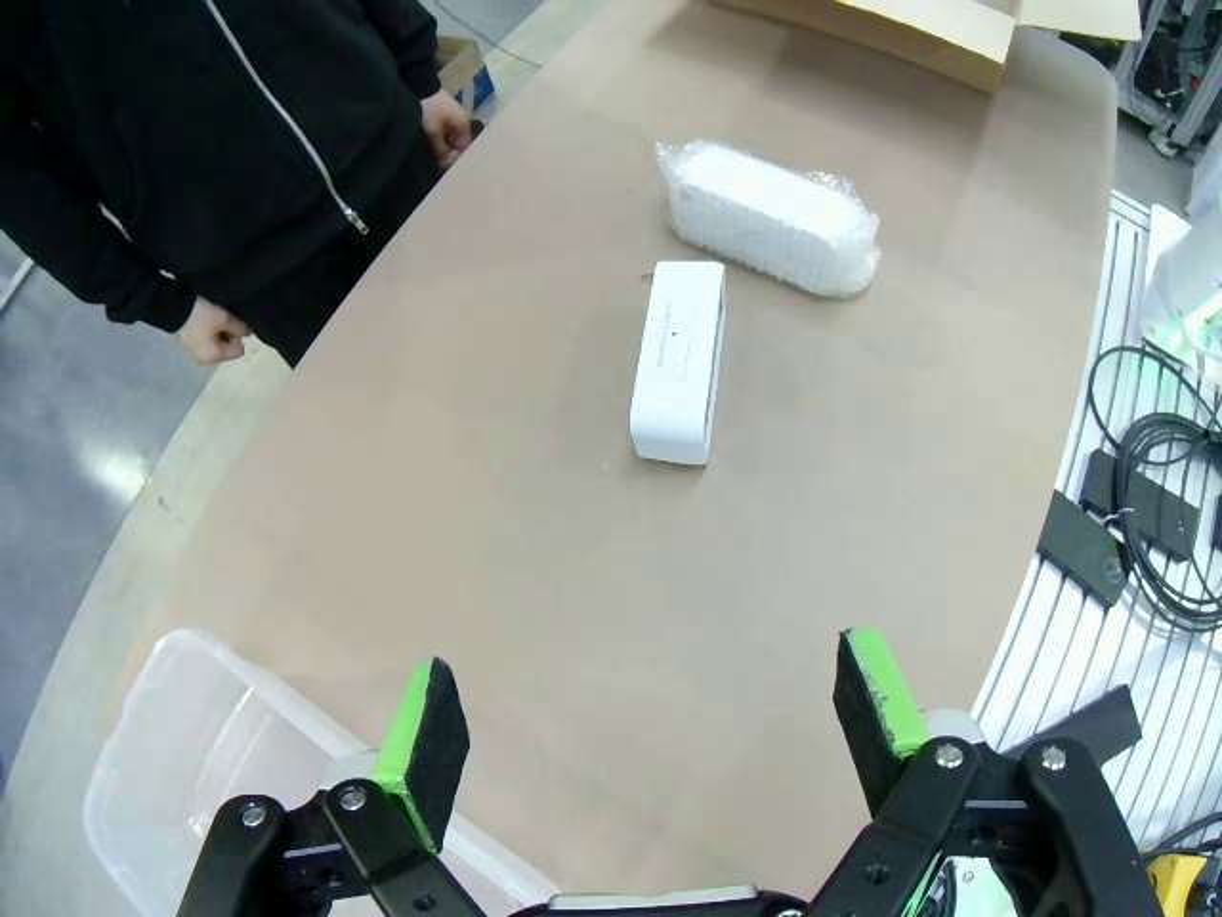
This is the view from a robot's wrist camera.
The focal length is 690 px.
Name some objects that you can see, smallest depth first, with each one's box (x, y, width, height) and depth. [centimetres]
- white box: [630, 262, 96, 204]; 42.9 cm
- clear plastic bin: [84, 630, 474, 287]; 43.4 cm
- bubble wrapped package: [659, 139, 221, 159]; 45.4 cm
- black plastic part: [1004, 686, 138, 80]; 48.6 cm
- black plastic part: [1081, 449, 118, 113]; 53.8 cm
- black plastic part: [1037, 491, 91, 117]; 55.3 cm
- coiled black cable: [1086, 346, 136, 288]; 57.1 cm
- cardboard box: [437, 36, 58, 75]; 181.3 cm

